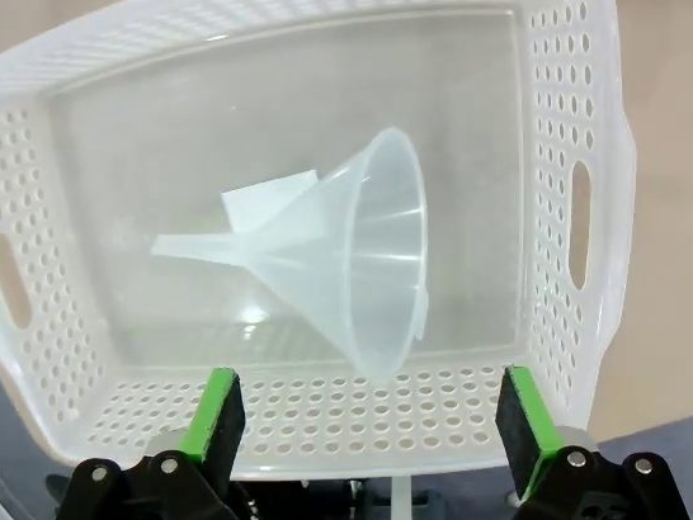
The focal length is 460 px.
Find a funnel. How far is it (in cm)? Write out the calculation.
Position in the image: (339, 253)
Edges: (282, 299), (374, 137)
Apparent span = sqrt((374 - 282)**2 + (299 - 137)**2) = 186 px
True span ~ 9.9 cm
Distance = focal length * true span / apparent span = 460 * 9.9 / 186 = 24.5 cm
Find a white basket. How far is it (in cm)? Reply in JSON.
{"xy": [104, 339], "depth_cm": 27.0}
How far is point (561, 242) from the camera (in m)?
0.20
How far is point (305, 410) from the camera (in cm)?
23.9
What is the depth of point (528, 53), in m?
0.19
